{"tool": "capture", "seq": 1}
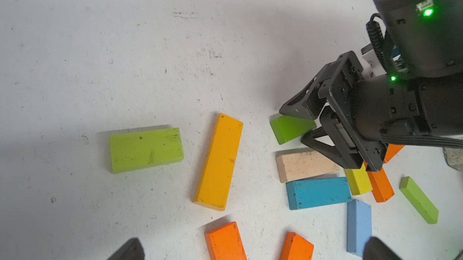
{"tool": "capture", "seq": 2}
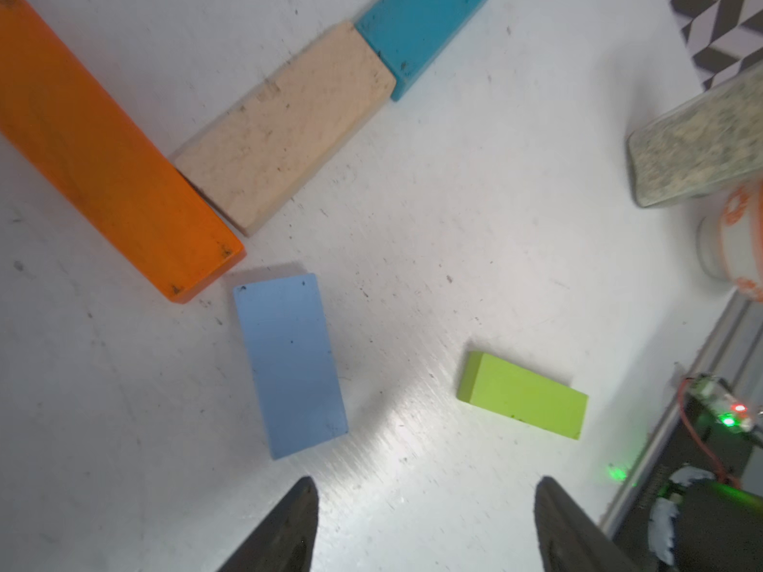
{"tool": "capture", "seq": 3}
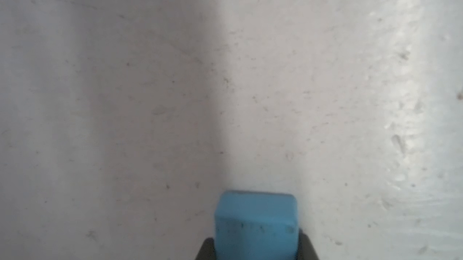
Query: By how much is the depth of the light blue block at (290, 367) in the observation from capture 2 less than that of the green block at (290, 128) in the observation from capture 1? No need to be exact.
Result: 19 centimetres
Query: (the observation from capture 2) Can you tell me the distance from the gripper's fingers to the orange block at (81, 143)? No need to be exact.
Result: 13 centimetres
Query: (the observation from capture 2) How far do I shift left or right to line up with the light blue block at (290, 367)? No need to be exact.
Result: Left 4 centimetres
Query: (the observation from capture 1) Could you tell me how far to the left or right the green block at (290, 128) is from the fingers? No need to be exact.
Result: Right 6 centimetres
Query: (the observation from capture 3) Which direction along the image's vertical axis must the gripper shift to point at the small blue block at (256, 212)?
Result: Up
